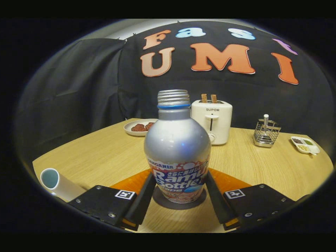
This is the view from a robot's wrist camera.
Question: How far are the silver aluminium bottle @ (177, 147) and the spot at (172, 142) from each other? (in metres) Answer in JSON.
Answer: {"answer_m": 0.006}

Question: How far are the spot at (134, 189) and the spot at (109, 140) from each other? (in metres) Answer in JSON.
Answer: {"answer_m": 0.412}

Question: How far are the spot at (247, 102) and the spot at (140, 64) from each other? (in metres) Answer in JSON.
Answer: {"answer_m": 0.785}

